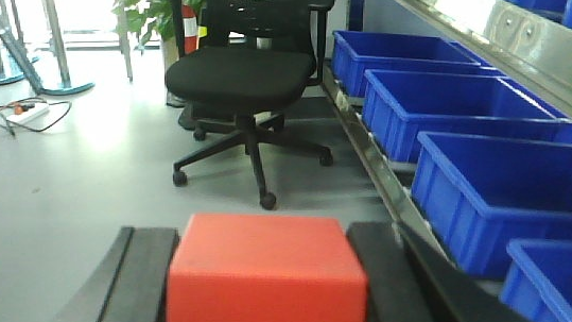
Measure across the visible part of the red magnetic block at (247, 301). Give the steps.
True size ≈ 3.2 cm
Edges: (167, 301), (366, 301)
Apparent size = 366 − 167 = 199 px
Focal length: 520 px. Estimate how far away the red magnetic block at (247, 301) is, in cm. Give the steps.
Distance = focal length × true size ÷ apparent size = 520 × 3.2 ÷ 199 = 8.4 cm
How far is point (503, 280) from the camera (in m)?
1.02
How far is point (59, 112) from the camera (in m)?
2.61
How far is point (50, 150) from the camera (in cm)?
224.5
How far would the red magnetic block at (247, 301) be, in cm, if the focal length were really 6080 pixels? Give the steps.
Distance = focal length × true size ÷ apparent size = 6080 × 3.2 ÷ 199 = 97.8 cm
